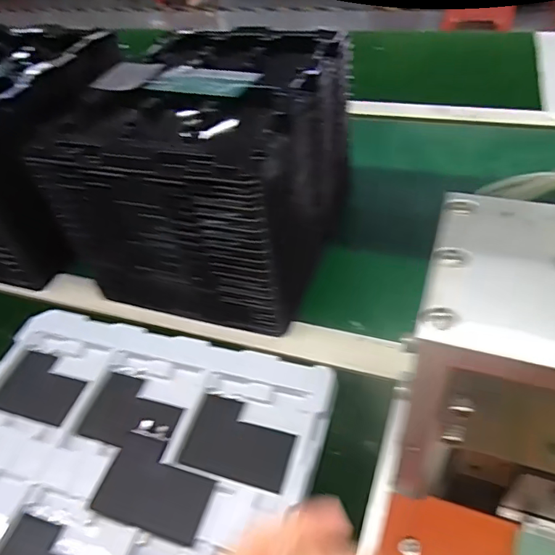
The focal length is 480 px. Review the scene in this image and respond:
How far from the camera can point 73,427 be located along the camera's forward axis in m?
0.41

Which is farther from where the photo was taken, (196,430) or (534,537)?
(196,430)

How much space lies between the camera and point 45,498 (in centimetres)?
37.4

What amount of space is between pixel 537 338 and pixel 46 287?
0.51 m

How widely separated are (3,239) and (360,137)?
1.508 ft

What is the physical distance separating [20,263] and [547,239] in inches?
20.10

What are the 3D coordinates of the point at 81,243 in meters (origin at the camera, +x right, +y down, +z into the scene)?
(-0.193, -0.034, 0.470)

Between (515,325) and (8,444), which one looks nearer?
(515,325)

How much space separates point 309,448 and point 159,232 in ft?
0.72

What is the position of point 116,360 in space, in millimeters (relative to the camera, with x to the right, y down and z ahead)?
(-151, 78, 448)

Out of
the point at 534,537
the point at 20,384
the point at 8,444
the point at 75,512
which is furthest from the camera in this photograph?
the point at 20,384

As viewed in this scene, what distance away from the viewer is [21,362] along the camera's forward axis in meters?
0.46

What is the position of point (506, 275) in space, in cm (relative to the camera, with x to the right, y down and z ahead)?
(8.2, -0.1, 17.1)

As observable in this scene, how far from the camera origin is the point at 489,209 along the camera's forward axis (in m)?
0.20

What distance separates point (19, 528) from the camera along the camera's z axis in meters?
0.36

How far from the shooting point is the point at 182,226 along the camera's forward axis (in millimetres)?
408

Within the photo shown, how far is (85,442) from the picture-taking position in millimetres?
401

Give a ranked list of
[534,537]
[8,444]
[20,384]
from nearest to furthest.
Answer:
[534,537] < [8,444] < [20,384]

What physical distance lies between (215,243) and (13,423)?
0.24m

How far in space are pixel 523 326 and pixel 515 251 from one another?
0.115 ft

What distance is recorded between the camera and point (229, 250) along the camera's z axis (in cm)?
39.9

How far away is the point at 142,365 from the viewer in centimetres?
44.9

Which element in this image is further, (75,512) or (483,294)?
(75,512)
